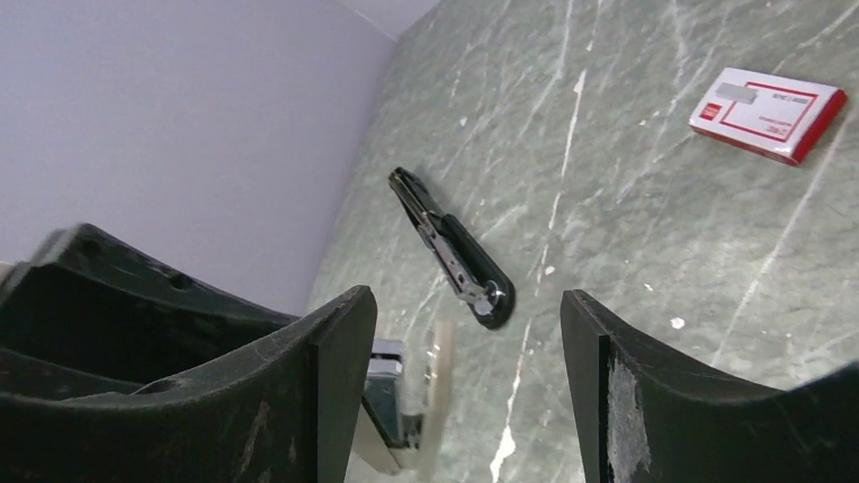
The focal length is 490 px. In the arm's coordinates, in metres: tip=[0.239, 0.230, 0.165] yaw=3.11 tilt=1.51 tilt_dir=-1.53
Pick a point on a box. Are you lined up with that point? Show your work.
Box: at (767, 114)
Spot straight below the gripper: (724, 401)
Gap right in the image ~ 0.069 m
Gap up in the image ~ 0.131 m
Image right, in the arm's axes = (cos(yaw), sin(yaw)) = (cos(3.11), sin(3.11)) = (-1.000, 0.032)
Image up, in the arm's axes = (-sin(yaw), cos(yaw)) = (-0.032, -1.000)
Move = gap right * image right + gap up * image up = 0.069 * (-1.000, 0.032) + 0.131 * (-0.032, -1.000) = (-0.073, -0.129) m
Goal = tip + move = (0.239, 0.230) + (-0.073, -0.129) = (0.166, 0.101) m
Distance to move = sqrt((-0.073)**2 + (-0.129)**2) = 0.148 m
Lined up (within 0.02 m)? 0.148 >= 0.02, so no
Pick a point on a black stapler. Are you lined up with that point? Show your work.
Black stapler: at (479, 280)
Spot straight below the gripper: (724, 401)
Gap right in the image ~ -0.161 m
Gap up in the image ~ 0.130 m
Image right, in the arm's axes = (cos(yaw), sin(yaw)) = (cos(3.11), sin(3.11)) = (-1.000, 0.032)
Image up, in the arm's axes = (-sin(yaw), cos(yaw)) = (-0.032, -1.000)
Move = gap right * image right + gap up * image up = -0.161 * (-1.000, 0.032) + 0.130 * (-0.032, -1.000) = (0.157, -0.135) m
Goal = tip + move = (0.239, 0.230) + (0.157, -0.135) = (0.396, 0.095) m
Distance to move = sqrt(0.157**2 + (-0.135)**2) = 0.207 m
Lined up (within 0.02 m)? 0.207 >= 0.02, so no
